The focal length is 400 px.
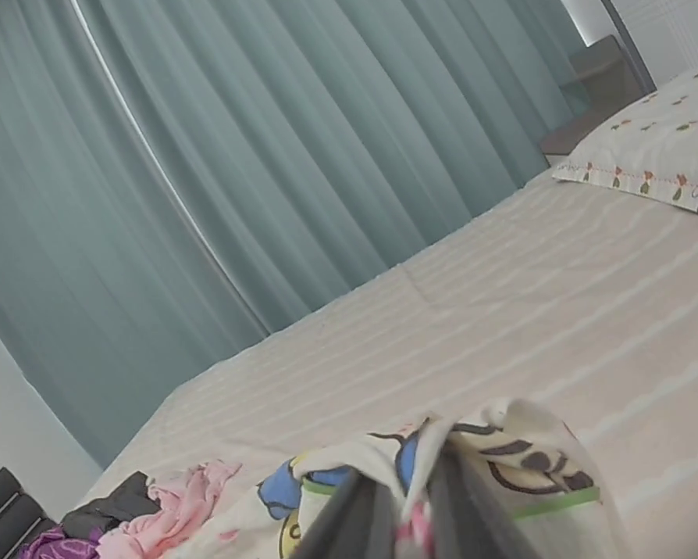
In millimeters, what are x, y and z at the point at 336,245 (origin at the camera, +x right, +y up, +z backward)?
(-47, 131, -1550)

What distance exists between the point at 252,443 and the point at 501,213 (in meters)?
0.786

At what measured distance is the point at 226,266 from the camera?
164.1 cm

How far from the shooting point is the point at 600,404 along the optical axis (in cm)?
31.0

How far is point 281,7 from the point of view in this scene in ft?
4.209

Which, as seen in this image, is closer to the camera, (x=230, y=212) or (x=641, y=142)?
(x=641, y=142)

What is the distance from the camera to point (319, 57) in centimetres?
132.8

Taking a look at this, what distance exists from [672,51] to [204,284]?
182.0 cm

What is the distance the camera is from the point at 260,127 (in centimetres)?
144.6

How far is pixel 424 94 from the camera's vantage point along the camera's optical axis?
1323mm

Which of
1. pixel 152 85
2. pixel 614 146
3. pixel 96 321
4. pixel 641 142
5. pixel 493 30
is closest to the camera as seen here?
pixel 641 142

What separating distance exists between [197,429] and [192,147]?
1.071 m

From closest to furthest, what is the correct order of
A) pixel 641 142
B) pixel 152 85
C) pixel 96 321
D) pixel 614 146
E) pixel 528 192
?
1. pixel 641 142
2. pixel 614 146
3. pixel 528 192
4. pixel 152 85
5. pixel 96 321

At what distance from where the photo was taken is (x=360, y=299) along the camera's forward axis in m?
1.115

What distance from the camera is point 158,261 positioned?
170.7 centimetres

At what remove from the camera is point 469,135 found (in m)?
1.348

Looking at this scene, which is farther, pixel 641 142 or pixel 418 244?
pixel 418 244

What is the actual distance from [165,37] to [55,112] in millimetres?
684

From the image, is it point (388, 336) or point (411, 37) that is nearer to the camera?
point (388, 336)

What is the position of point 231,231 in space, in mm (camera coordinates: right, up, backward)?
(-471, 184, -1591)

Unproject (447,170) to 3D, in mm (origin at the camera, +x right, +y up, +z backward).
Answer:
(357, 393, -1400)

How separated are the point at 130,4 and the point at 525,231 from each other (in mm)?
1737

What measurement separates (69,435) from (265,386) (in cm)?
210.7
